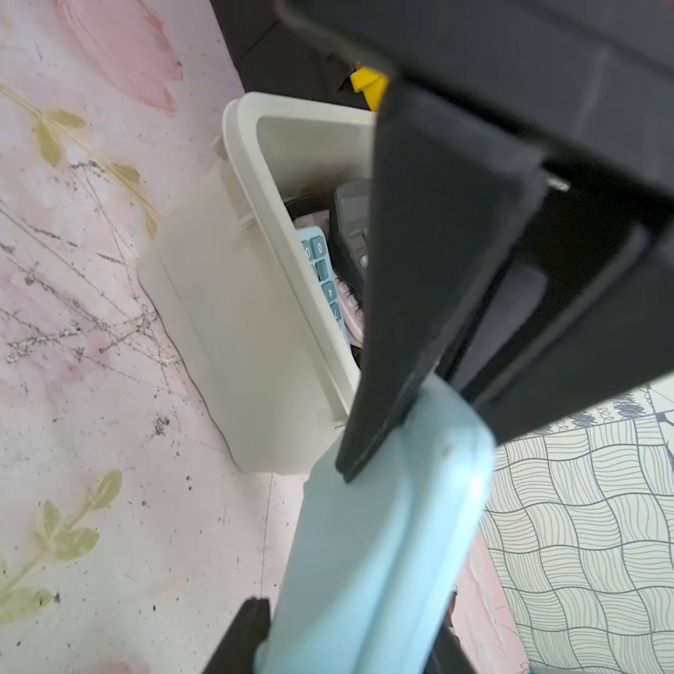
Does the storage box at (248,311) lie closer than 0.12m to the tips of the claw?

No

